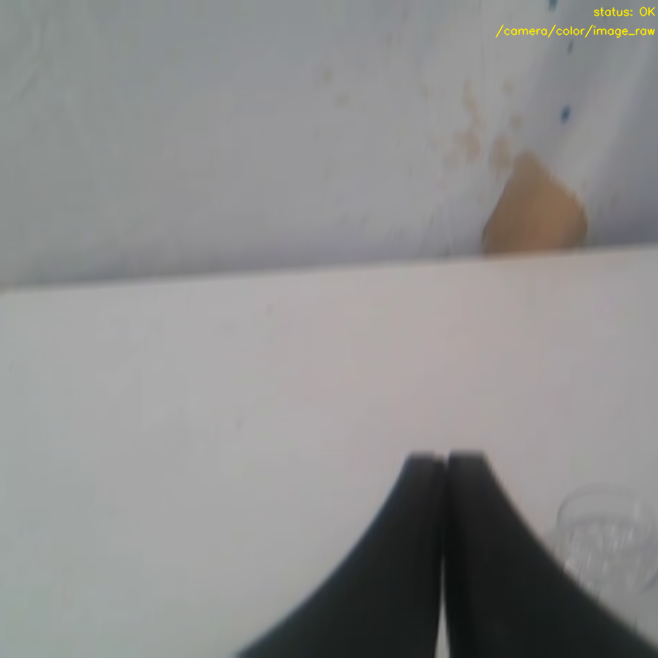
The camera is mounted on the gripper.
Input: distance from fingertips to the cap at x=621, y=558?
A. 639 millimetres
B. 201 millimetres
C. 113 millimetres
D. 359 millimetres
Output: B
